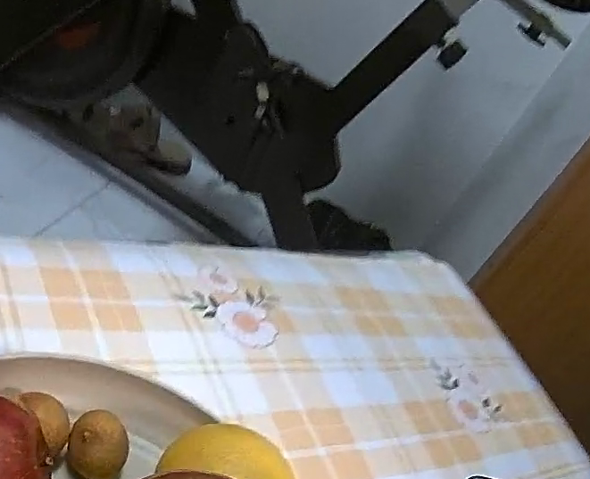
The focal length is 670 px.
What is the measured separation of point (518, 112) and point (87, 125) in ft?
2.897

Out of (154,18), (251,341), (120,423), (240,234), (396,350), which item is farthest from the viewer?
(240,234)

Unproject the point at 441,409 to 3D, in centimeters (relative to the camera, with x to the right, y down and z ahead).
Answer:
(10.0, 11.0, 43.0)

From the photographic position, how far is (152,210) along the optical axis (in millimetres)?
1338

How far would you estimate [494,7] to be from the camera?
123.1 centimetres

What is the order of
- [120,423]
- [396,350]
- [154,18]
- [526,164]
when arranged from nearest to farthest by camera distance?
1. [120,423]
2. [396,350]
3. [154,18]
4. [526,164]

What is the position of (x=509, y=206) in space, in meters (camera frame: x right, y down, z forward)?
(0.431, -0.076, 1.296)

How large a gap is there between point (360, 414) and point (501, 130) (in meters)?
1.077

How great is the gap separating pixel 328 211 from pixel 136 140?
431 mm

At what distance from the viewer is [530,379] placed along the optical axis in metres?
0.536

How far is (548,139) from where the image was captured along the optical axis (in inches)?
49.26

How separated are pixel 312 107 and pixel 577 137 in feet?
1.687

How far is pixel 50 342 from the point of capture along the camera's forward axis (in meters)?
0.307

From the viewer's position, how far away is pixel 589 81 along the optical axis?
1.194 metres

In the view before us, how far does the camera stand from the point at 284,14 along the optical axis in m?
1.343

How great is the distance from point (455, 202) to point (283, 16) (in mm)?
528

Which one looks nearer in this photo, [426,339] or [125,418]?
[125,418]

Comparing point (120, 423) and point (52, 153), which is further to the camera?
point (52, 153)

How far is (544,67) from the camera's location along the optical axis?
125.2 centimetres

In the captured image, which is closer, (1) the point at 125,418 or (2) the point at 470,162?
(1) the point at 125,418

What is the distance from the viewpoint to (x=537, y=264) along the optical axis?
2.640 ft

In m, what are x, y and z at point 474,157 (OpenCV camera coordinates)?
(0.379, -0.179, 1.369)

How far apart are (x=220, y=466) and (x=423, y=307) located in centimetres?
31.8
